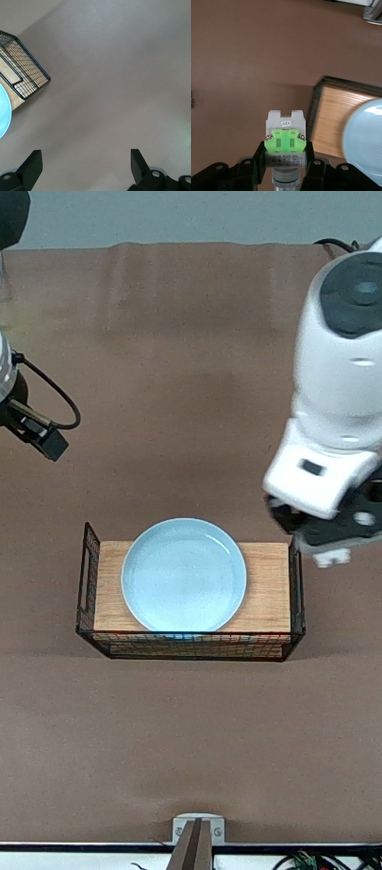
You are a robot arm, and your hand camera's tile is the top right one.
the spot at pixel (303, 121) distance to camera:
5.9in
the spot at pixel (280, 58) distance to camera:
20.2in
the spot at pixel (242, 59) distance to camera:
20.9in
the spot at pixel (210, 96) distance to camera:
21.5in
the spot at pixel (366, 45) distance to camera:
18.6in
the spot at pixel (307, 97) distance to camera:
19.7in
